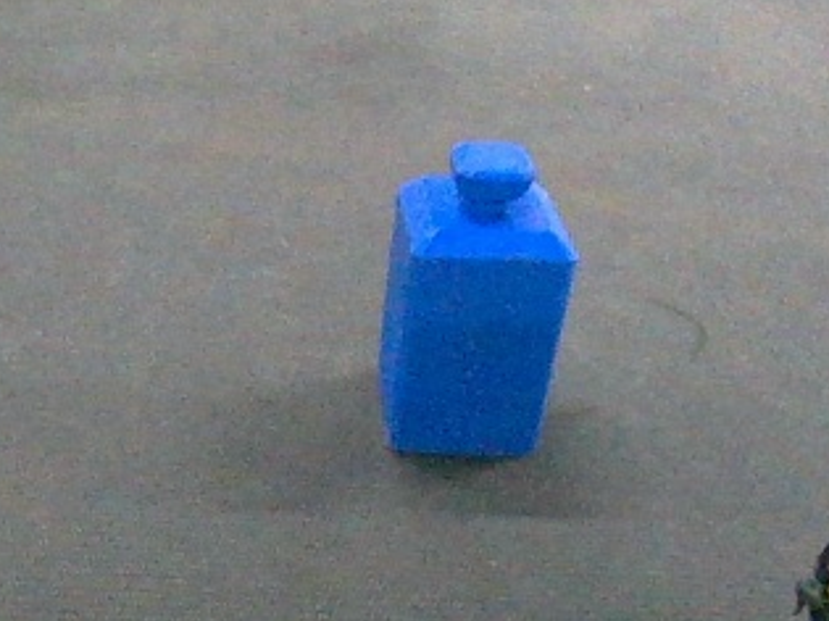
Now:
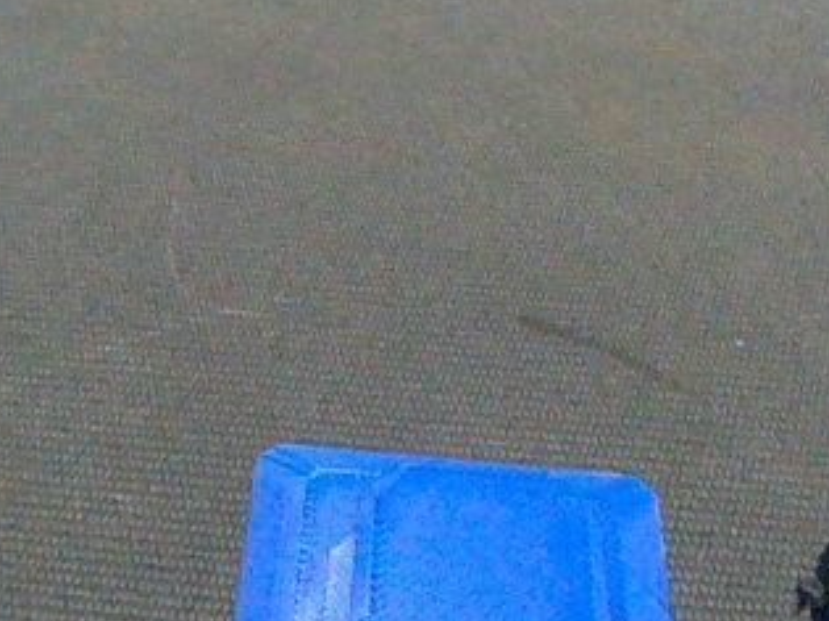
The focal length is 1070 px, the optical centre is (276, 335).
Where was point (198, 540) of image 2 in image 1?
[334, 324]
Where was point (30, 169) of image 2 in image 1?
[195, 207]
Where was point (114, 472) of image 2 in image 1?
[284, 305]
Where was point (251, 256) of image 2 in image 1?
[327, 235]
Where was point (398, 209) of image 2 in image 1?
hidden
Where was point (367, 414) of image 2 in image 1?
hidden
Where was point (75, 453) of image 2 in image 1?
[262, 300]
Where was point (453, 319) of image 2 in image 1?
hidden
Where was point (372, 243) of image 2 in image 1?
hidden
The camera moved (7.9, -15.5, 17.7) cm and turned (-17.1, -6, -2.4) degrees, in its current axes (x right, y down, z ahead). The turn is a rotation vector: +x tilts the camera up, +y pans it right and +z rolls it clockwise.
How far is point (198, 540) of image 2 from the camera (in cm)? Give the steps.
Same point in image 1: (334, 324)
Lens distortion: small
With the camera's turn undone = (334, 324) rotated by (17.1, 6, 2.4) degrees = (461, -3)
Parallax in y = -3 − 540 = -543 px
Pixels from centre = -3 − 335 = -338 px
Depth = (focal length × move down − pixels from centre × move ahead) ÷ parallax = (1070 × (-15.5) − (-338) × 17.7) ÷ (-543) = (-16585 − (-5982.6)) ÷ (-543) = -10602.4 ÷ (-543) = 19.5 cm
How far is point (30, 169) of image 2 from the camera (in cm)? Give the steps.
Same point in image 1: (195, 207)
Lens distortion: small
With the camera's turn undone = (195, 207) rotated by (17.1, 6, 2.4) degrees = (319, -140)
Parallax in y = -140 − 169 = -309 px
Pixels from centre = -140 − 335 = -475 px
Depth = (focal length × move down − pixels from centre × move ahead) ÷ parallax = (1070 × (-15.5) − (-475) × 17.7) ÷ (-309) = (-16585 − (-8407.5)) ÷ (-309) = -8177.5 ÷ (-309) = 26.5 cm
